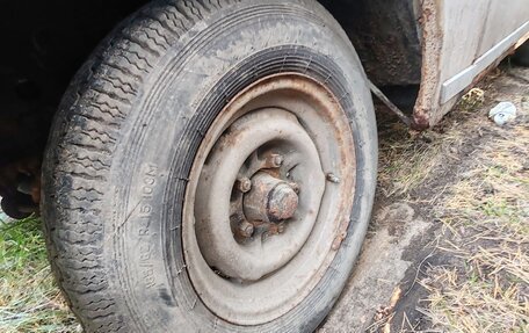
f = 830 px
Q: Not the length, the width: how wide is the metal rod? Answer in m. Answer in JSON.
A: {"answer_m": 0.01}
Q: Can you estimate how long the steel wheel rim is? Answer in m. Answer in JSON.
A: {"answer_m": 0.41}
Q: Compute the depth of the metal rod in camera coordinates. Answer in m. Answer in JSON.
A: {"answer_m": 1.58}
